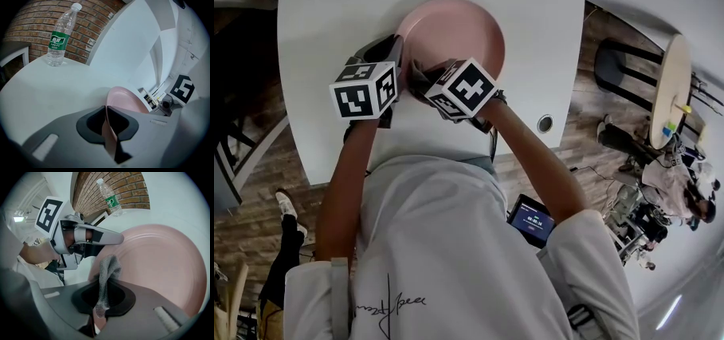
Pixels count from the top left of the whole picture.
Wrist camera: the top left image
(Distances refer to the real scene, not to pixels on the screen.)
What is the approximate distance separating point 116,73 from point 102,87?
247 millimetres

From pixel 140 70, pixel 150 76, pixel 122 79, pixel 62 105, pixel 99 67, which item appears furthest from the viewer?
pixel 150 76

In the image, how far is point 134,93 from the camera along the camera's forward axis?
38.0 cm

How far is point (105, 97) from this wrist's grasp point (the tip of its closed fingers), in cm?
5.7

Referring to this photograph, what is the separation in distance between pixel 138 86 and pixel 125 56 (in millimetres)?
1201

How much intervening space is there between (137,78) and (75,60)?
1.104 metres

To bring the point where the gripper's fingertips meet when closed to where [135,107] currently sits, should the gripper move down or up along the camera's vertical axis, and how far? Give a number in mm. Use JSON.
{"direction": "down", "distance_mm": 64}

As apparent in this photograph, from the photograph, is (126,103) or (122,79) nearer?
(126,103)

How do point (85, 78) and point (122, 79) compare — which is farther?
point (122, 79)

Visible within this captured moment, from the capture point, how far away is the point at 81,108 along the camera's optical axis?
9.8 centimetres

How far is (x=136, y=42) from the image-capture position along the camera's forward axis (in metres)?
0.261

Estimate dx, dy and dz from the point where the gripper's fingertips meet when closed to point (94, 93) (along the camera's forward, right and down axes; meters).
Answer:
(0.046, -0.044, -0.019)

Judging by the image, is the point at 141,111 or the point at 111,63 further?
the point at 111,63

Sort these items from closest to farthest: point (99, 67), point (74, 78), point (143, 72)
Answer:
point (74, 78) < point (99, 67) < point (143, 72)

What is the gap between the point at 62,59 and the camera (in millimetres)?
147

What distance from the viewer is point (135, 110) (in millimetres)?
187

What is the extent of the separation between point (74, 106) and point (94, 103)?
0.168ft

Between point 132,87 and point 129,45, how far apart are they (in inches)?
15.05

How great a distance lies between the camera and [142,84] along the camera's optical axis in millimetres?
1241

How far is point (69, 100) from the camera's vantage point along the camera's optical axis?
0.094 meters

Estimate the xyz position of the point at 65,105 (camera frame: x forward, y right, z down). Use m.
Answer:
(0.082, -0.085, 0.047)

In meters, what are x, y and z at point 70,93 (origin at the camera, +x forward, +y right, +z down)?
(0.108, -0.088, 0.028)

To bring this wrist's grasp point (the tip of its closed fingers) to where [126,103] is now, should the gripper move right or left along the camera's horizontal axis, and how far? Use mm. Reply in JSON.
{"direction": "right", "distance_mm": 80}

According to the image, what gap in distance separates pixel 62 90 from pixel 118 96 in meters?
0.188

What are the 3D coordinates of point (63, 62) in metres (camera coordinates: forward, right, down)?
(0.172, -0.191, -0.091)

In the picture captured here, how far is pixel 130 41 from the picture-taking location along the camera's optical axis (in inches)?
9.96

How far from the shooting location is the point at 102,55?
0.278m
